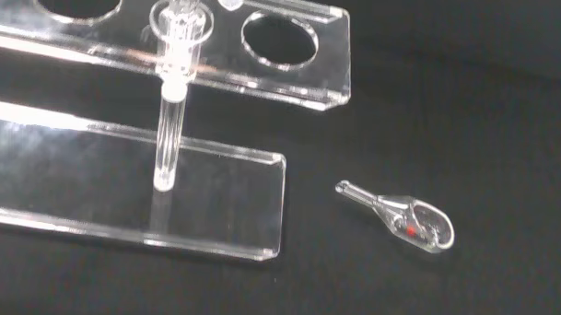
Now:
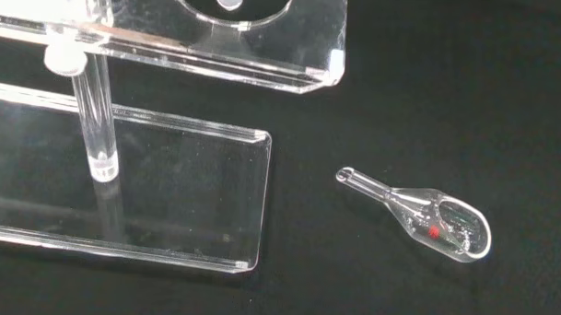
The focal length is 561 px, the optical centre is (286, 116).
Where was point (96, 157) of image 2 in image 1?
[161, 170]
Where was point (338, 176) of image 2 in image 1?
[337, 187]
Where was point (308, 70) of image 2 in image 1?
[329, 94]
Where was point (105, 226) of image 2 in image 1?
[164, 223]
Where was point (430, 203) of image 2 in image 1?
[407, 207]
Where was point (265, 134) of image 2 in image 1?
[281, 157]
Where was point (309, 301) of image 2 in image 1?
[319, 280]
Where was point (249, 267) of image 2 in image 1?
[273, 254]
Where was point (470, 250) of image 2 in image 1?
[438, 243]
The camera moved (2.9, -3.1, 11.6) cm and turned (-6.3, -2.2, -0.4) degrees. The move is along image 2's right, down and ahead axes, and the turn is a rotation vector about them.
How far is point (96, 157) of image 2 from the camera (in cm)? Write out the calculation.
Match in image 1: (161, 170)
Lens distortion: small
Corrected for the turn = (161, 170) rotated by (6.3, 2.2, 0.4) degrees = (184, 107)
Shift in x = 184 - 96 = 88 px
Pixels from centre = 184 - 286 = -102 px
Depth = (focal length × move right - pixels from centre × move ahead) / shift = (561 × 2.9 - (-102) × 11.6) / 88 = (1626.9 - (-1183.2)) / 88 = 2810.1 / 88 = 31.9 cm
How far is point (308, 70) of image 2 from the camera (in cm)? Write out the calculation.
Match in image 1: (329, 94)
Lens distortion: small
Corrected for the turn = (329, 94) rotated by (6.3, 2.2, 0.4) degrees = (352, 32)
Shift in x = 352 - 308 = 44 px
Pixels from centre = 352 - 286 = 66 px
Depth = (focal length × move right - pixels from centre × move ahead) / shift = (561 × 2.9 - 66 × 11.6) / 44 = (1626.9 - 765.6) / 44 = 861.3 / 44 = 19.6 cm
